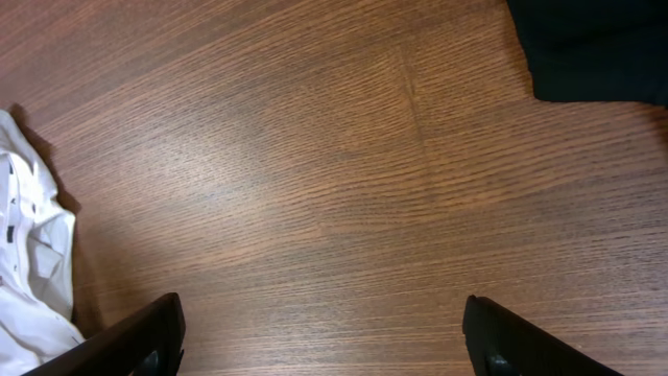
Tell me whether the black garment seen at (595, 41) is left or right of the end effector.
right
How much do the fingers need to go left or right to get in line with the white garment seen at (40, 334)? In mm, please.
left: 281
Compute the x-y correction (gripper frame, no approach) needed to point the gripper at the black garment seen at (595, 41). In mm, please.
right: 128, then up: 68
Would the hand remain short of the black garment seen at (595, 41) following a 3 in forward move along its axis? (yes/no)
yes
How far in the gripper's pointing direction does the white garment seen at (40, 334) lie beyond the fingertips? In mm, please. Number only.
161
